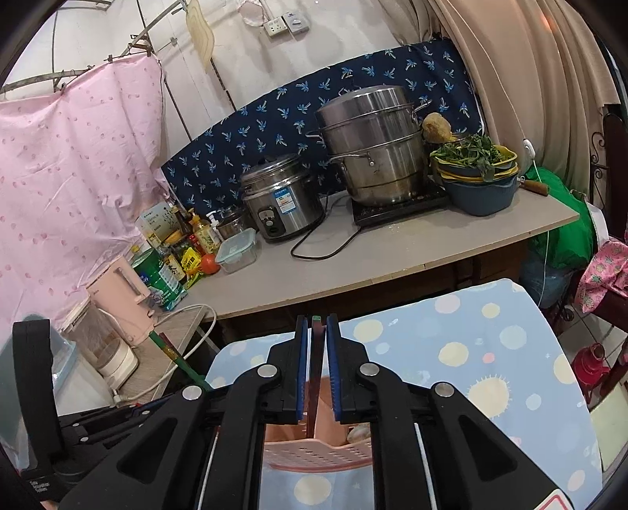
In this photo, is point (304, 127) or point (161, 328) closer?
point (161, 328)

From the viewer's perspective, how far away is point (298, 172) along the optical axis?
755mm

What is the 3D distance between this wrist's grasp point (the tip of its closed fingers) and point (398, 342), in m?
0.29

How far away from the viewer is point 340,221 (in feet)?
2.60

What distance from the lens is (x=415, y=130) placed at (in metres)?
0.54

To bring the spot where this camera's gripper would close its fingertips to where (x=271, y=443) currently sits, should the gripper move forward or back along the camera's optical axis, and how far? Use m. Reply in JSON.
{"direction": "forward", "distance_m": 0.037}

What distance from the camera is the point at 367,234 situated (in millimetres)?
649

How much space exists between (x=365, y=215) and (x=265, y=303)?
0.35 meters

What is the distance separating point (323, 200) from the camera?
1.02m

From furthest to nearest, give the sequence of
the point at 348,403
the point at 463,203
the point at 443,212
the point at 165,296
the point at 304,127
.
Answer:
the point at 304,127
the point at 165,296
the point at 443,212
the point at 463,203
the point at 348,403

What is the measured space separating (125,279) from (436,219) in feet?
2.97

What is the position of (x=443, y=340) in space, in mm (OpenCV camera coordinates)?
(202, 122, 333)

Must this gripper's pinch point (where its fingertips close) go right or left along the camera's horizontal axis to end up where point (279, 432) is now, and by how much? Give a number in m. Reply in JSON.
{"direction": "left", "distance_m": 0.043}

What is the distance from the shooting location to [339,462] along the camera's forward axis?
21.2 cm

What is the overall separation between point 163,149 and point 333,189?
2.998 feet

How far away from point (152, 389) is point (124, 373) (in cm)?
15.3

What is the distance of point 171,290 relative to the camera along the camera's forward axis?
2.414 ft

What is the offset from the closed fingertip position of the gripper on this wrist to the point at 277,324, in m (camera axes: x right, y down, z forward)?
(-0.112, 0.139, 0.555)

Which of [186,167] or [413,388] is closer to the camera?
[413,388]

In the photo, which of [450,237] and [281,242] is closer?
[450,237]

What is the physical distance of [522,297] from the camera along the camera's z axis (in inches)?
12.24

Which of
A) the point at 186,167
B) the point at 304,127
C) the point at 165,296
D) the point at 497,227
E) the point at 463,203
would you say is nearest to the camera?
the point at 497,227

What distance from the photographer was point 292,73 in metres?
0.81

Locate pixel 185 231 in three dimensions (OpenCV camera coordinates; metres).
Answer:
(-0.583, -0.145, 0.972)

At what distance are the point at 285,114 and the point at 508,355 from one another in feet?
3.30

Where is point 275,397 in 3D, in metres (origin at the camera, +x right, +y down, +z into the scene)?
(-0.013, 0.042, 0.068)

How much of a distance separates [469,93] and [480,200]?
0.53 metres
